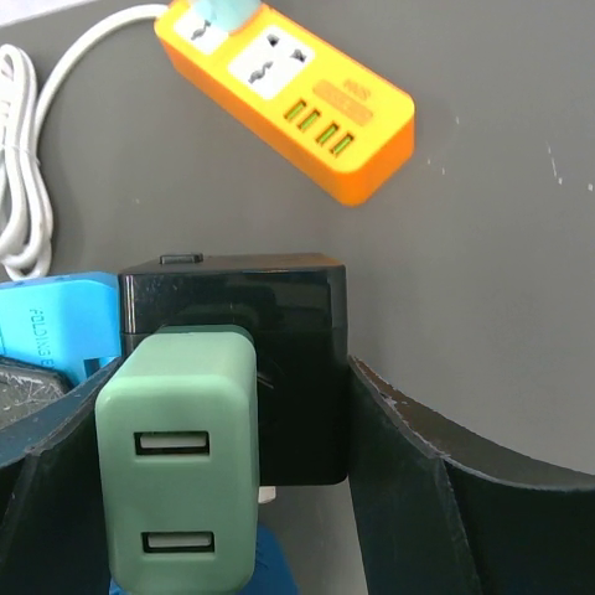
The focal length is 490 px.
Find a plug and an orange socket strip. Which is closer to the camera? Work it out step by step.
Plug: pixel (56, 322), depth ≈ 15.6 cm
Orange socket strip: pixel (325, 112), depth ≈ 22.8 cm
Comparison: 15.6 < 22.8
Closer to the camera: plug
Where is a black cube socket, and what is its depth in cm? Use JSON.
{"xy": [286, 298], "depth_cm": 12.5}
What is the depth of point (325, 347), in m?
0.12
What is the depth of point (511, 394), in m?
0.20
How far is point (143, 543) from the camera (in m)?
0.09
